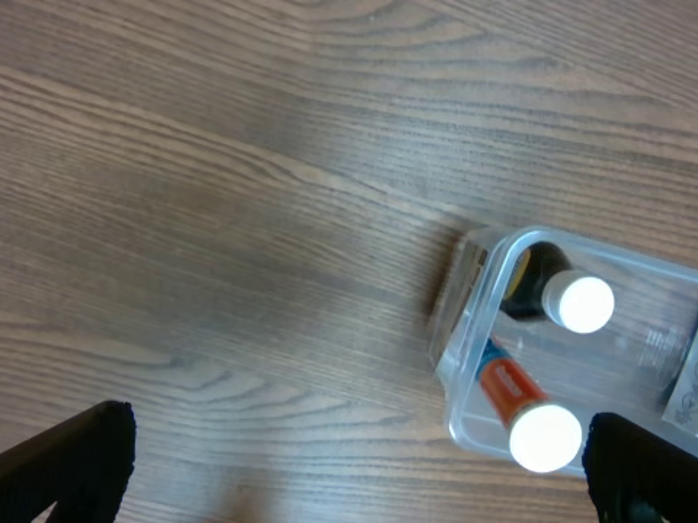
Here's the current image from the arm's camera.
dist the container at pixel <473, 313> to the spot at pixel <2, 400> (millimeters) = 336
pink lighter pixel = Not in frame
